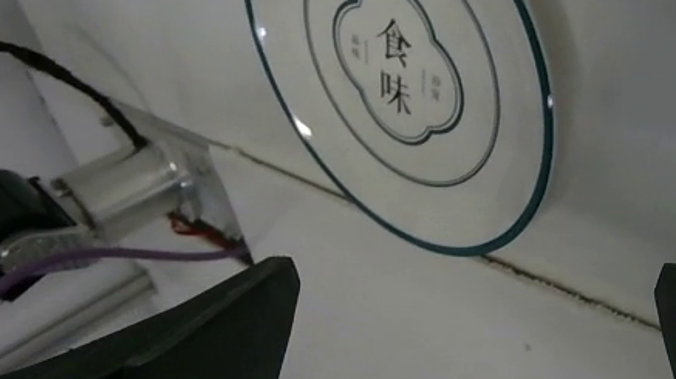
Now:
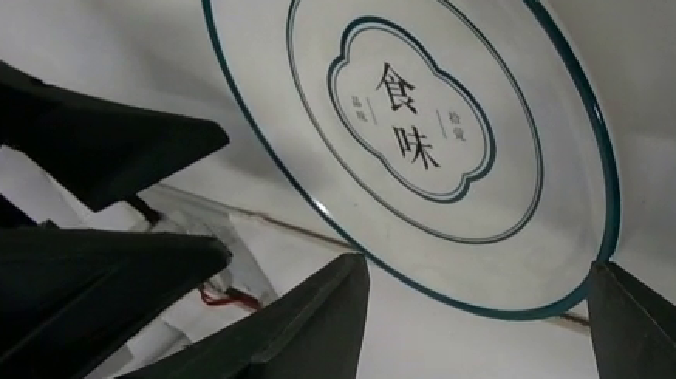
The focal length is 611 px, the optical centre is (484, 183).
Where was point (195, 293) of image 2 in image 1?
[163, 221]
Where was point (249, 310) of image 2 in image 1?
[212, 242]
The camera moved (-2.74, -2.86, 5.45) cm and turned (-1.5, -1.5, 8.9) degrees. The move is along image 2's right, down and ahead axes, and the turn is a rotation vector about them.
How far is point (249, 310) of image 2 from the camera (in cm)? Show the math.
Same point in image 1: (212, 242)
Lens distortion: small
With the camera's turn undone = (212, 242) rotated by (1.5, 1.5, -8.9) degrees = (243, 265)
Disparity in y = 265 - 310 = -45 px
Pixels from centre = 265 - 183 = 82 px
Depth = (focal length * move down - pixels from centre * move ahead) / disparity = (611 * (-2.86) - 82 * 5.45) / (-45) = (-1747.46 - 446.9) / (-45) = -2194.36 / (-45) = 48.8 cm
